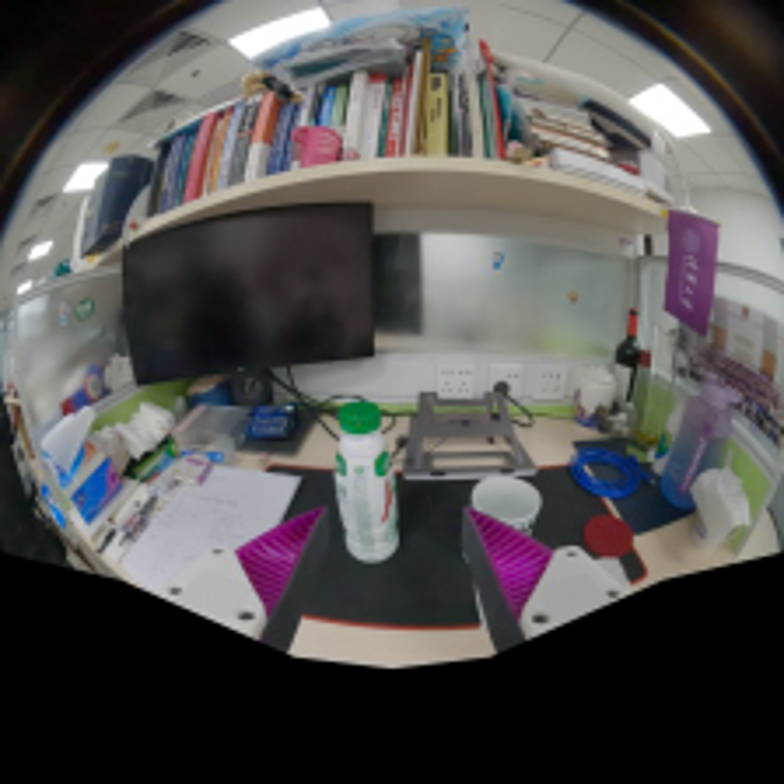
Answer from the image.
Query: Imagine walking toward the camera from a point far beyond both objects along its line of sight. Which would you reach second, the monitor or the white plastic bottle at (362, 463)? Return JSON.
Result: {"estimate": "the white plastic bottle"}
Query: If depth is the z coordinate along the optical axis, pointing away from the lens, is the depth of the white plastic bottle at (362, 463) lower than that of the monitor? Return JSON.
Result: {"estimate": "yes"}
